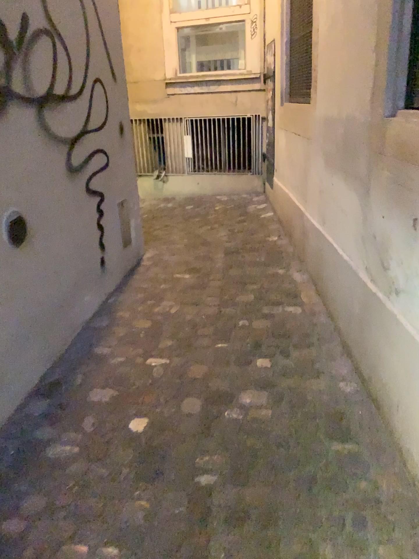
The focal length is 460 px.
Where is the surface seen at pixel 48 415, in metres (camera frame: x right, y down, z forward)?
(-0.64, 0.56, 1.85)

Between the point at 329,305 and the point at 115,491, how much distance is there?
1.43 m

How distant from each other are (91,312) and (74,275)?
0.96 feet

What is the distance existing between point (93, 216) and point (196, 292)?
0.74 m

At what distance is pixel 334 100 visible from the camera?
2158 mm

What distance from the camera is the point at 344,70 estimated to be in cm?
195

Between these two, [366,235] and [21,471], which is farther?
[366,235]

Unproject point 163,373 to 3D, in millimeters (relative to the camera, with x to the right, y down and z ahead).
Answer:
(-202, 451, 2092)

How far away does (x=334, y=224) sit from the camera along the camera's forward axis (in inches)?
90.4

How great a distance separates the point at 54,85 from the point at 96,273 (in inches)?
39.6

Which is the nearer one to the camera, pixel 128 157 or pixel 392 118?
pixel 392 118

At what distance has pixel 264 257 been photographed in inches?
126

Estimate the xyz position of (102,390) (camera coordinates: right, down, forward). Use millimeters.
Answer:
(-453, 502, 1986)

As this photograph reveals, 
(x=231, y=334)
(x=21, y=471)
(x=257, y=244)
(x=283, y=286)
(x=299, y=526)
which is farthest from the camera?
(x=257, y=244)

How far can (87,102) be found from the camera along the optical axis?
98.3 inches

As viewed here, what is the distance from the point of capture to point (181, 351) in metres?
2.24

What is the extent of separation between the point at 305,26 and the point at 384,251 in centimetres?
232

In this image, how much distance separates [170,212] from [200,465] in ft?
10.6

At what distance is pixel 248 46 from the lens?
4574 mm

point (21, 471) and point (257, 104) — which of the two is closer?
point (21, 471)

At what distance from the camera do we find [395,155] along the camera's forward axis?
1497 millimetres

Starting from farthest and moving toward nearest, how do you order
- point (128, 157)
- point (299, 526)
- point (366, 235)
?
point (128, 157)
point (366, 235)
point (299, 526)

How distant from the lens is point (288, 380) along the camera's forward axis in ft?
6.54
